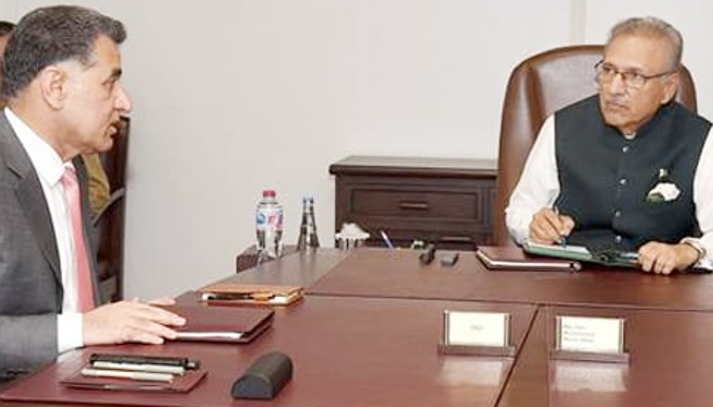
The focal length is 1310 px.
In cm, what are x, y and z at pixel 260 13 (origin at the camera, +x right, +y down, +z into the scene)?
(-42, -83, 570)

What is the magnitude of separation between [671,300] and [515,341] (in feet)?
1.96

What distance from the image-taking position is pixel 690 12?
5.40 m

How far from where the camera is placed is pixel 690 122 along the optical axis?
3.75m

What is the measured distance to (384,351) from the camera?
6.90 feet

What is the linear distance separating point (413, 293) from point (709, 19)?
3147 mm

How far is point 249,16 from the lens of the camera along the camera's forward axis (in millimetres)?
5711

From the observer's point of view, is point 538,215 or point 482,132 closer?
point 538,215

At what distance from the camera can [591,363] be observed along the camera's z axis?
2060mm

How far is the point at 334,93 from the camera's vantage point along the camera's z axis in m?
5.68

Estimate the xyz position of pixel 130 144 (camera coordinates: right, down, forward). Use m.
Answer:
(-1.02, -0.26, 5.85)

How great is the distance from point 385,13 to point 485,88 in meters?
0.54

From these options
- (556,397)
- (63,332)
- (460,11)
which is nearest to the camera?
(556,397)

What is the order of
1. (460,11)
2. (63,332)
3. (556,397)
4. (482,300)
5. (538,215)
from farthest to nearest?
1. (460,11)
2. (538,215)
3. (482,300)
4. (63,332)
5. (556,397)

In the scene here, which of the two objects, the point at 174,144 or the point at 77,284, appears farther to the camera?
the point at 174,144

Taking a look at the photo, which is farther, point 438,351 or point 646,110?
point 646,110

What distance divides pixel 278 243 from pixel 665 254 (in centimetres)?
126

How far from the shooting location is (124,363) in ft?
6.27

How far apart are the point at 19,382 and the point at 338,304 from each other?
80cm

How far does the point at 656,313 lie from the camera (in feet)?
8.28

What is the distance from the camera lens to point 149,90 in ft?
19.1

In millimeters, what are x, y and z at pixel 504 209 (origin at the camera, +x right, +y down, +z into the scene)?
(450, 18, 3961)

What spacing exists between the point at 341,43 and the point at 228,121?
617 mm
